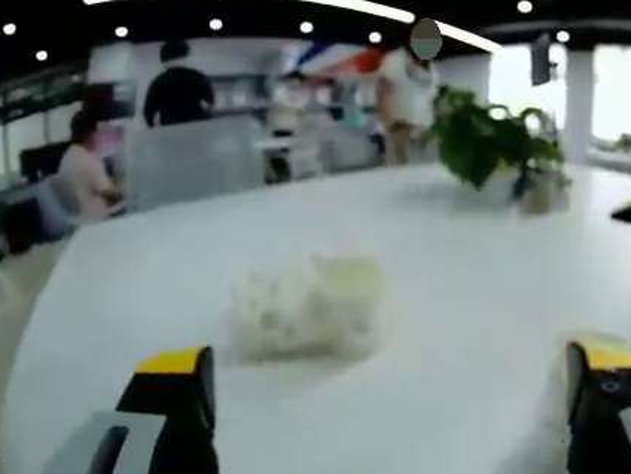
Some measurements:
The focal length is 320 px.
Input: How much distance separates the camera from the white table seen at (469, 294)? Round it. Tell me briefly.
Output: I'd estimate 39cm.
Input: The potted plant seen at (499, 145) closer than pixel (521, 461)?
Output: no
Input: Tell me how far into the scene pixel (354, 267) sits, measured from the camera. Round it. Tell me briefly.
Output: Pixel (354, 267) sits about 32cm away.
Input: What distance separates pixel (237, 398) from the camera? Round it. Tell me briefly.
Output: It's about 27cm away.
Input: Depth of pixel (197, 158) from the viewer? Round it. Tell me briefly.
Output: That's 101cm.
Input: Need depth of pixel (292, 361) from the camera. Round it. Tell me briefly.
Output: Approximately 31cm.
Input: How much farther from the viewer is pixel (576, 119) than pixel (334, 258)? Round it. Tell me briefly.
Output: Something like 324cm.
